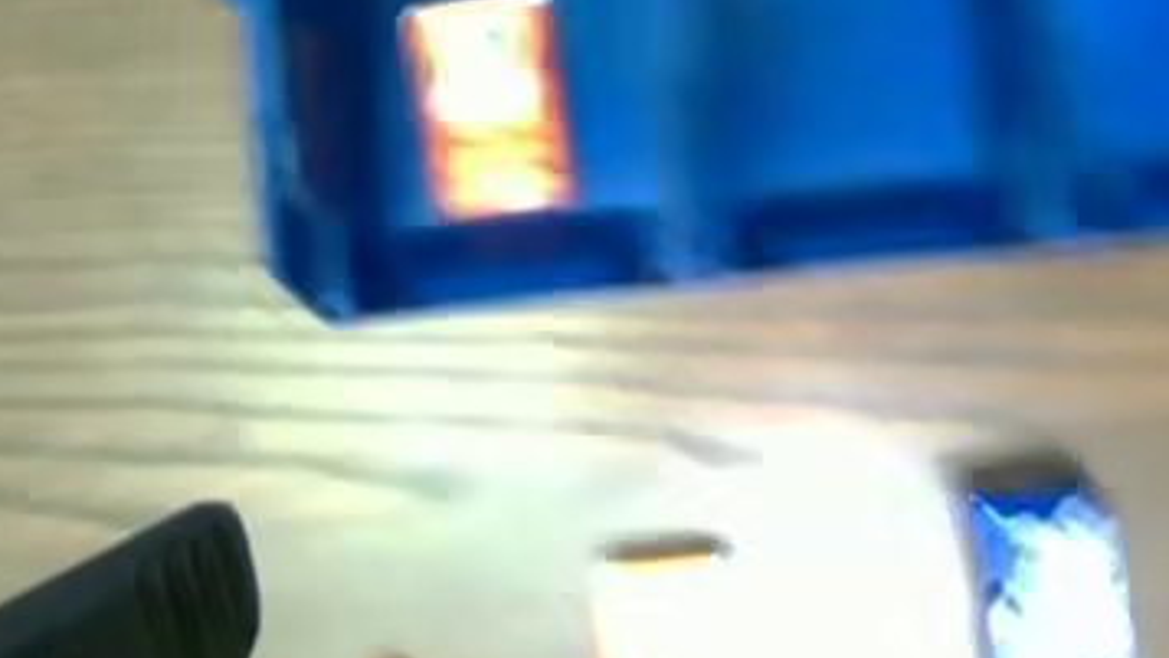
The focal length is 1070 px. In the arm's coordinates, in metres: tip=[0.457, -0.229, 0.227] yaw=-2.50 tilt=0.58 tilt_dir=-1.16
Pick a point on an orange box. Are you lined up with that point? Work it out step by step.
Orange box: at (482, 40)
Spot straight below the gripper: (679, 375)
Error right in the picture ≈ -0.060 m
Error up in the picture ≈ 0.096 m
Picture right, in the arm's axes = (cos(yaw), sin(yaw)) = (cos(-2.50), sin(-2.50)) = (-0.801, -0.598)
Picture up, in the arm's axes = (-sin(yaw), cos(yaw)) = (0.598, -0.801)
Move = error right × picture right + error up × picture up = -0.060 × (-0.801, -0.598) + 0.096 × (0.598, -0.801) = (0.105, -0.041) m
New position = tip + move = (0.457, -0.229) + (0.105, -0.041) = (0.562, -0.270) m
Length of the move = √(0.105² + (-0.041)²) = 0.113 m
Lined up (within 0.02 m)? 0.113 ≥ 0.02, so no
